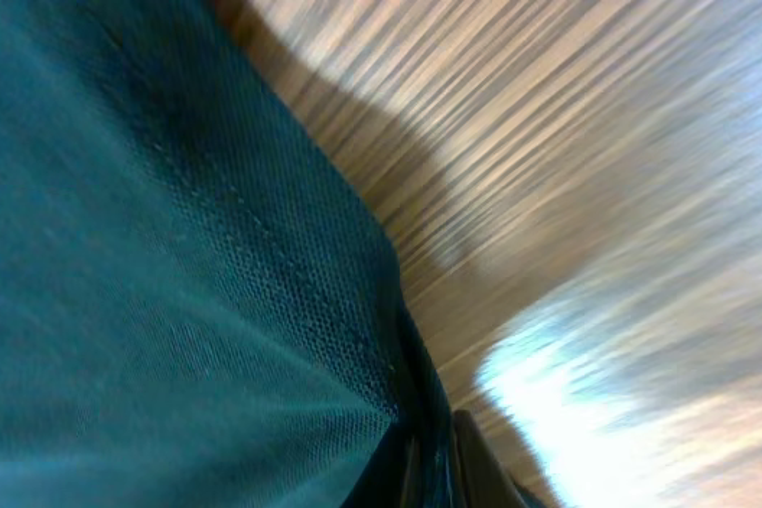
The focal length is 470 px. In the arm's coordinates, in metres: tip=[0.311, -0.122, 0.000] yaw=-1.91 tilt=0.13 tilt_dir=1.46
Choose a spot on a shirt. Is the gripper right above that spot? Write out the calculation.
Shirt: at (159, 318)
Going straight down, the gripper lands at: (447, 391)
Offset right in the picture: about -0.061 m
Offset up in the picture: about 0.018 m
Picture right, in the arm's axes = (cos(yaw), sin(yaw)) = (cos(-1.91), sin(-1.91)) = (-0.333, -0.943)
Picture up, in the arm's axes = (-sin(yaw), cos(yaw)) = (0.943, -0.333)
Move = offset right * picture right + offset up * picture up = -0.061 * (-0.333, -0.943) + 0.018 * (0.943, -0.333) = (0.037, 0.052) m
New position = tip + move = (0.311, -0.122) + (0.037, 0.052) = (0.348, -0.070) m
Distance to move = sqrt(0.037^2 + 0.052^2) = 0.064 m
Lined up (within 0.02 m)? 0.064 >= 0.02, so no
